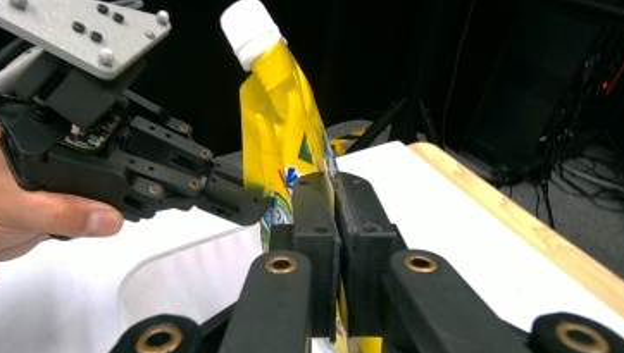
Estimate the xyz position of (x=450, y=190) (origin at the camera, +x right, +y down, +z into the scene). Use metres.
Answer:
(0.169, 0.017, 0.463)

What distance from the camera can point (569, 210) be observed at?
146.9cm

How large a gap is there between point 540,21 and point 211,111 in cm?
110.4

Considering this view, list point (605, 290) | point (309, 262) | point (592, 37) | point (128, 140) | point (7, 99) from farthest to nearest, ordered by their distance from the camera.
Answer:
point (592, 37)
point (605, 290)
point (128, 140)
point (7, 99)
point (309, 262)

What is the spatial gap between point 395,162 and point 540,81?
3.631 feet

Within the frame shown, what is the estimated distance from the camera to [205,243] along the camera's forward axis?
252 millimetres

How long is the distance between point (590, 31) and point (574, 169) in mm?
695

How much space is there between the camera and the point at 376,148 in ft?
1.698

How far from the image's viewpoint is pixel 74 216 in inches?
7.01

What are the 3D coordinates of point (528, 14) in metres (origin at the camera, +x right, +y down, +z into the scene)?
(0.703, -0.528, 1.239)

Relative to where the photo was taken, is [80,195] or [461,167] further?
[461,167]

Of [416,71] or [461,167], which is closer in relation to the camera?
[461,167]

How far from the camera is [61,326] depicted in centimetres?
29.0

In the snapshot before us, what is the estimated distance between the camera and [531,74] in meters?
1.322

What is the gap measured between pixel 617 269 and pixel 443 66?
0.885 meters

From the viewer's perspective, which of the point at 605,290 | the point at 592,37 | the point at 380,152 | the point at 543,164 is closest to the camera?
the point at 605,290

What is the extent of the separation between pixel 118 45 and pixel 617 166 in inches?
80.68

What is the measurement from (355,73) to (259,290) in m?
1.443

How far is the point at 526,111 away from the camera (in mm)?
1385

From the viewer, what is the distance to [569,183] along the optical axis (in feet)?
5.225

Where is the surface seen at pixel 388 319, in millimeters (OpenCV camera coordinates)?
(15, 28, 74)

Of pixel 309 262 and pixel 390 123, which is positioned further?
pixel 390 123

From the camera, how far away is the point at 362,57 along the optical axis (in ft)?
4.600
